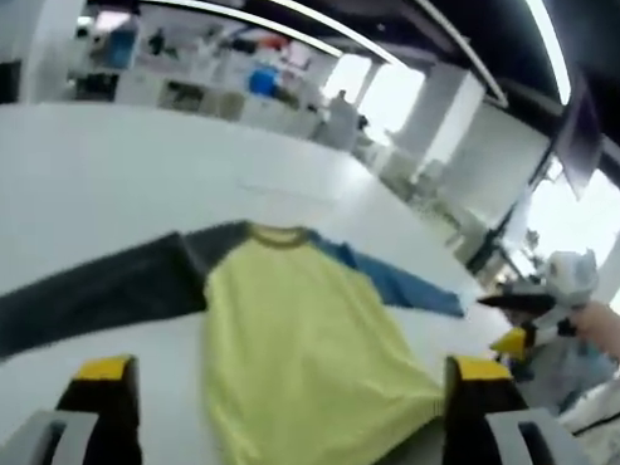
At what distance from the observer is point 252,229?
481 millimetres

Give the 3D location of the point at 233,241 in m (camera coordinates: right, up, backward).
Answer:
(-0.127, -0.015, -0.431)

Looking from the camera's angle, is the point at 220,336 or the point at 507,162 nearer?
the point at 220,336

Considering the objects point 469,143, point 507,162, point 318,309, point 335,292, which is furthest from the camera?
point 469,143

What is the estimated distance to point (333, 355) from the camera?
0.33 metres

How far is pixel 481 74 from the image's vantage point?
3.14 meters

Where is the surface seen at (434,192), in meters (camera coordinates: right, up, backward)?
(1.897, 0.618, -3.745)

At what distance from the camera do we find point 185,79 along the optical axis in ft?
6.08

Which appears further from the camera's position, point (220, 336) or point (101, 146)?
point (101, 146)

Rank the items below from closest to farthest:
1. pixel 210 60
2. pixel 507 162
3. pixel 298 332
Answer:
1. pixel 298 332
2. pixel 210 60
3. pixel 507 162

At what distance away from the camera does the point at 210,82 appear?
6.563 ft

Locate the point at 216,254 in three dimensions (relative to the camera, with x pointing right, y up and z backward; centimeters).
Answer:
(-14.2, -3.3, -39.1)

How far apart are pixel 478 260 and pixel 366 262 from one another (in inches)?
27.88

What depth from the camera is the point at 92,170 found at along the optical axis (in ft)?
1.34

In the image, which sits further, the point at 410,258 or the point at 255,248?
the point at 410,258

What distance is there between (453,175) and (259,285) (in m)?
4.96

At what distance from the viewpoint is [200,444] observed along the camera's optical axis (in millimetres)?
174

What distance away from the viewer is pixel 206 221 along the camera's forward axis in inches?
17.68

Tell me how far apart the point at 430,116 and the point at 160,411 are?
484.8 cm

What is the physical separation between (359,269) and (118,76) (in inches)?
92.03

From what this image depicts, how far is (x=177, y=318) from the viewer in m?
0.28

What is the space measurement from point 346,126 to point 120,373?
2632 mm

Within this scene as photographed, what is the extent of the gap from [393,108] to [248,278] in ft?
17.32
